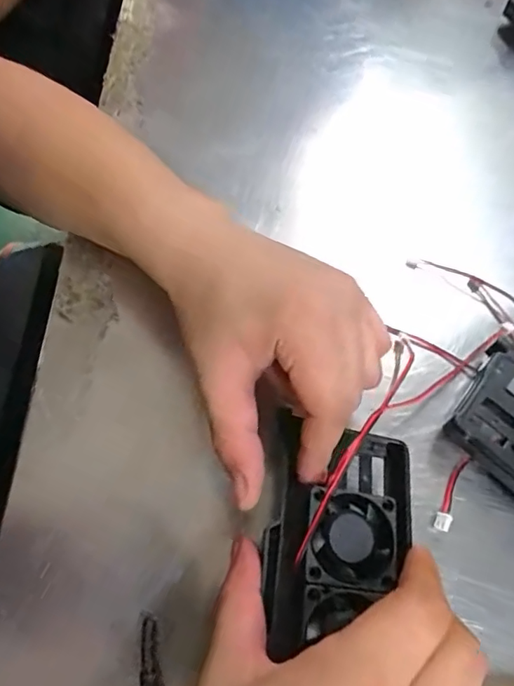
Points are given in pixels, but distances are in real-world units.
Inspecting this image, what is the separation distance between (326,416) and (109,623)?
0.334m

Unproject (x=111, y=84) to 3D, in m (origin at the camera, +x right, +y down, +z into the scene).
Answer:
(-0.128, -0.227, 0.433)

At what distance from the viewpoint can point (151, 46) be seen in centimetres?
45.9

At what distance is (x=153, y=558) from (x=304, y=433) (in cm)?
29.7

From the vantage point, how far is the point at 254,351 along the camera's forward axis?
0.725 ft

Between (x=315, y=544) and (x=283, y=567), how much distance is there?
0.058 feet

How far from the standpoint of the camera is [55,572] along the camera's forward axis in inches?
17.56

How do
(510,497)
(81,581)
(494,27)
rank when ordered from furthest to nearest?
(494,27)
(81,581)
(510,497)

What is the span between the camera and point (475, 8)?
51.9cm

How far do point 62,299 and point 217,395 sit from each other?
15.8cm

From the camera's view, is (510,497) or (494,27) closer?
(510,497)

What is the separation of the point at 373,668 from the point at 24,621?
0.365m

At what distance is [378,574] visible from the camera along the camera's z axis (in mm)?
222

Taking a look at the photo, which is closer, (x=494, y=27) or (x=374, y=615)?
(x=374, y=615)

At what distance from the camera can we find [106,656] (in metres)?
0.419

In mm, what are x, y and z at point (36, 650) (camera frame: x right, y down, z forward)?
(-179, 248, 412)

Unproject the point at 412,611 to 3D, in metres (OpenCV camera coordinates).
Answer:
(0.057, 0.098, 0.187)

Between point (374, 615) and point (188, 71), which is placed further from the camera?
point (188, 71)

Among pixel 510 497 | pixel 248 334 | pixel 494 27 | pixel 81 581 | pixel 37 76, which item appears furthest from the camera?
pixel 494 27

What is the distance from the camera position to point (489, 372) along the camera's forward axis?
29.1 cm

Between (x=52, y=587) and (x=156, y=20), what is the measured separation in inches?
20.84

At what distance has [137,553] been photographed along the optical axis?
0.459 metres

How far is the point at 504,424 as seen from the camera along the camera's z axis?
27.7 centimetres
